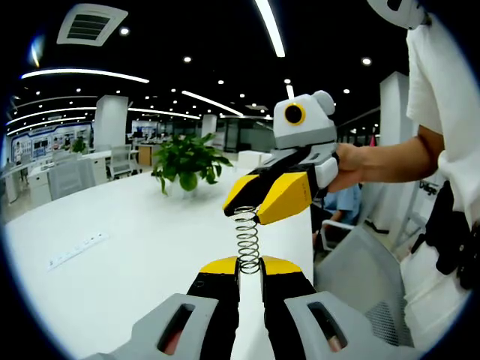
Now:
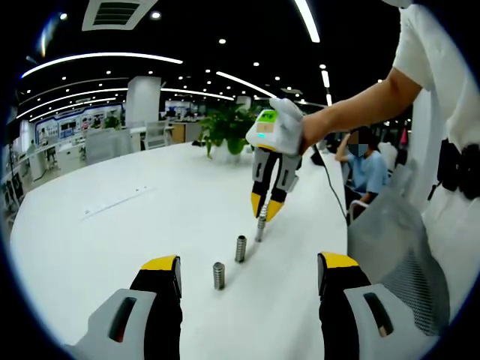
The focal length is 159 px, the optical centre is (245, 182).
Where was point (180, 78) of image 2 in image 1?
[147, 98]
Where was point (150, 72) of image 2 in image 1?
[117, 91]
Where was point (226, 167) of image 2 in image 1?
[183, 204]
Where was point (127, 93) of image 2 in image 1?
[95, 112]
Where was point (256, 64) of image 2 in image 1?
[220, 82]
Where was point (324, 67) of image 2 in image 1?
[289, 81]
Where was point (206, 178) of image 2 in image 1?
[159, 221]
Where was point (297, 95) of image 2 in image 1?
[262, 111]
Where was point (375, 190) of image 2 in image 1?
[346, 207]
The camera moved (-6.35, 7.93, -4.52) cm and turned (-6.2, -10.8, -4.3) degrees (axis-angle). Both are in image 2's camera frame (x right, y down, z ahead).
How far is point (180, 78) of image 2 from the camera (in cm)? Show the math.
Same point in image 1: (147, 98)
Lens distortion: too large to triangulate
Depth by eye: about 471.0 cm
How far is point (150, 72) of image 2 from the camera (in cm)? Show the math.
Same point in image 1: (117, 91)
Lens distortion: too large to triangulate
Depth by eye: about 375.3 cm
